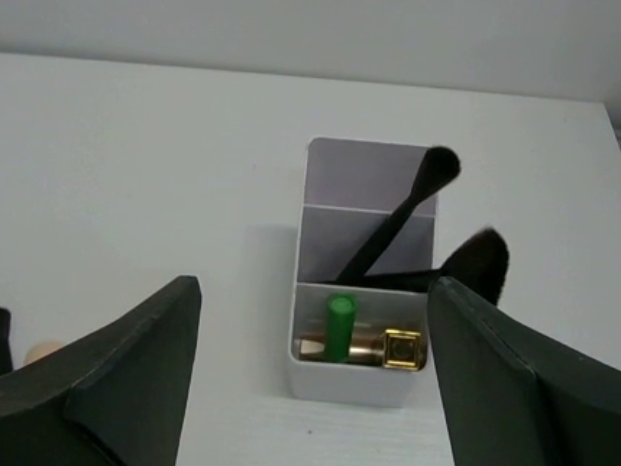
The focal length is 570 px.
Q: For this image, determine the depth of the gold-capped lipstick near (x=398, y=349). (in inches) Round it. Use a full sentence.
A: The distance from the camera to the gold-capped lipstick near (x=398, y=349) is 15 inches.
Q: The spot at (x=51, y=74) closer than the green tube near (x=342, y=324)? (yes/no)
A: No.
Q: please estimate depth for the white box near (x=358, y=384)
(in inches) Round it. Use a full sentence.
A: Relative to the camera, the white box near (x=358, y=384) sits at a depth of 16 inches.
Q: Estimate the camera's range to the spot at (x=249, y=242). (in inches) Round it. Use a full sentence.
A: The spot at (x=249, y=242) has a depth from the camera of 20 inches.
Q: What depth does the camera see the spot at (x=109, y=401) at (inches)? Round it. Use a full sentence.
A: The spot at (x=109, y=401) appears at a camera distance of 3 inches.
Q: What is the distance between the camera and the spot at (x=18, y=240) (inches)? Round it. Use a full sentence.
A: Seen from the camera, the spot at (x=18, y=240) lies at a depth of 20 inches.
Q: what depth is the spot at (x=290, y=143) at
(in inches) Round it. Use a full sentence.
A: The spot at (x=290, y=143) lies at roughly 23 inches from the camera.
